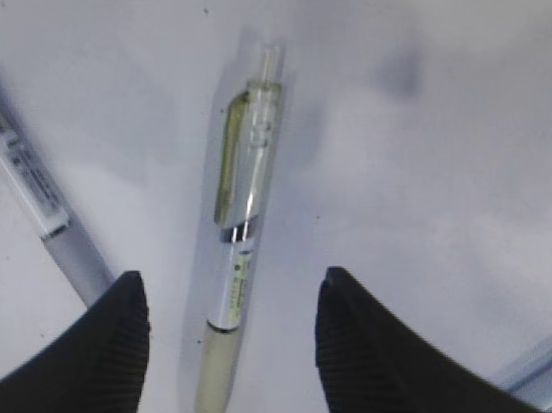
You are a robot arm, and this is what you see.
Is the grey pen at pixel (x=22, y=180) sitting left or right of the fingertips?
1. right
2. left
2
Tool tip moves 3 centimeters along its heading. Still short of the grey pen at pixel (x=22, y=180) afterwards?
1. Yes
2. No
1
